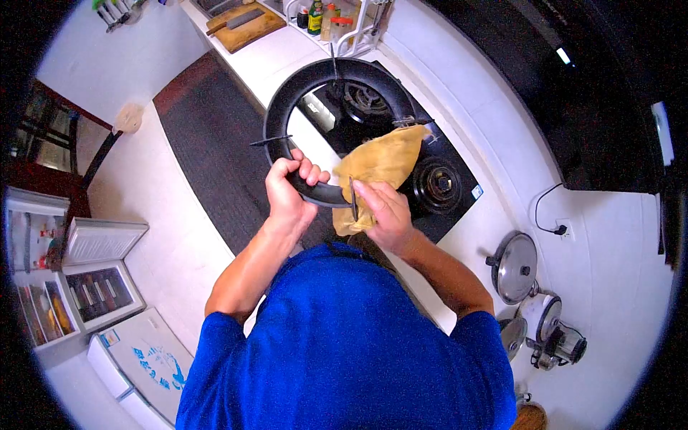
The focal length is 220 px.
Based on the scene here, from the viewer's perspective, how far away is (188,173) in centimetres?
140.7

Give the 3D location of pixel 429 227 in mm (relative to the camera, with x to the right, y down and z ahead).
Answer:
(322, 47, 773)

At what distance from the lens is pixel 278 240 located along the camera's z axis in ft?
1.044

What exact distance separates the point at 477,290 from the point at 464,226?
1.770 ft

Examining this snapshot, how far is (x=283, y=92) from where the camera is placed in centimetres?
29.1

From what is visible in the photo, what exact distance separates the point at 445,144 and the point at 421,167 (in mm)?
155

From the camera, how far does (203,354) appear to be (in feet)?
0.775

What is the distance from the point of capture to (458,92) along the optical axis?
687 millimetres

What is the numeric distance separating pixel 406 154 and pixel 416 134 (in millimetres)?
36

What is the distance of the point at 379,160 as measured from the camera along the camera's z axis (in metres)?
0.352

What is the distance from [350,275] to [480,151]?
0.795 metres

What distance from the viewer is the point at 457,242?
0.813 metres

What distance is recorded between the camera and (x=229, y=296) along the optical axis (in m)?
0.310

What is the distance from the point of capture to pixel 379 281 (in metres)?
0.378

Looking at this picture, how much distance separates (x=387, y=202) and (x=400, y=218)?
0.100 feet

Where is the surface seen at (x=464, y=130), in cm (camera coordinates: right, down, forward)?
(51.9, -35.8, 78.3)

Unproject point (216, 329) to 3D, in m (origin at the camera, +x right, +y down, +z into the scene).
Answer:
(-0.207, 0.188, 0.280)
